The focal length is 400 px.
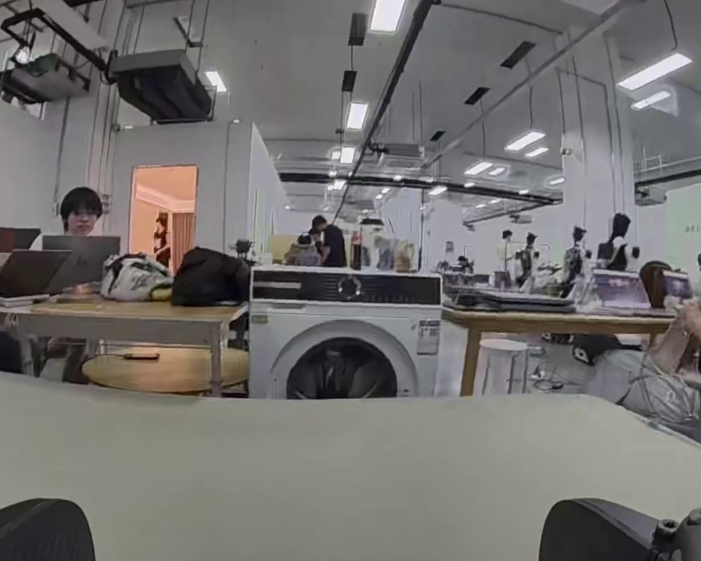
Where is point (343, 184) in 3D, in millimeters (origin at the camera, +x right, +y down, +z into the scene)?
(-124, -2029, 8280)

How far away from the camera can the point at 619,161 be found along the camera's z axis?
5.413 meters

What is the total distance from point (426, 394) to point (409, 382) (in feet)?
0.235

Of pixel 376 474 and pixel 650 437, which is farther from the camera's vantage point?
pixel 650 437

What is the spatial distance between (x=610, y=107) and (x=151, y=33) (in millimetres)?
7755

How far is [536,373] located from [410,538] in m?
3.130

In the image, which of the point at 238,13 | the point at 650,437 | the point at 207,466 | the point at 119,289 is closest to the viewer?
the point at 207,466

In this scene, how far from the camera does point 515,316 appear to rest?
118.5 cm

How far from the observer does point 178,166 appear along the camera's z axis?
223.82 inches

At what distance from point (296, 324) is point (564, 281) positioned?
15.605 feet

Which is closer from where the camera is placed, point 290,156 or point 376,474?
point 376,474

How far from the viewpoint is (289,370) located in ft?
3.812

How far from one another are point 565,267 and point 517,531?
17.207ft

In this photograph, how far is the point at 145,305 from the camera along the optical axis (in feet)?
3.434

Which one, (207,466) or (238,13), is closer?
(207,466)

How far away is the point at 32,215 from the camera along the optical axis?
4407 mm

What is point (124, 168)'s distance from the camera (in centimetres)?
553.2

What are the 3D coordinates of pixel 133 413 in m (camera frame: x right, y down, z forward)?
(-0.420, 0.256, 0.667)

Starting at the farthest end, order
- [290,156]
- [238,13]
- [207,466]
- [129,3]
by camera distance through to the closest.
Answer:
[290,156] > [238,13] > [129,3] > [207,466]

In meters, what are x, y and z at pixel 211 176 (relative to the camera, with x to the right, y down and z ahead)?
(-2.105, -1.627, 5.779)

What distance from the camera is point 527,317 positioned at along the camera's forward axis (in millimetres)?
1191

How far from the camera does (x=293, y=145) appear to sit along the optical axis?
8356 mm

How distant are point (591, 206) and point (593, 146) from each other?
1.005 m
